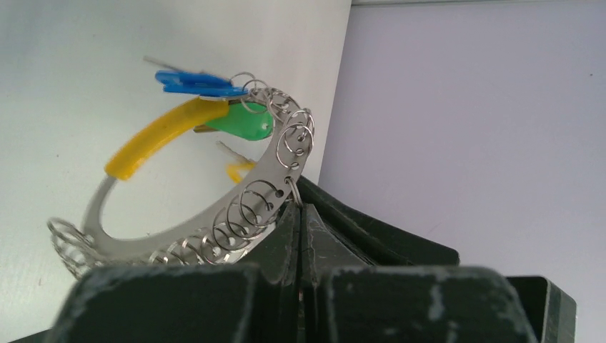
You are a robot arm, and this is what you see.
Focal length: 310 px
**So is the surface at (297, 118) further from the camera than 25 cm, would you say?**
no

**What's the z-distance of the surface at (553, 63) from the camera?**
About 68.9 cm.

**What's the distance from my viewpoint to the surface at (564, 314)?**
Its depth is about 16.0 cm.

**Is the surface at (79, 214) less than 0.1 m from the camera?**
no

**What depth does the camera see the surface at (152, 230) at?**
Close to 31.7 cm.

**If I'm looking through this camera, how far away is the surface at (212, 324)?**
3.0 cm.

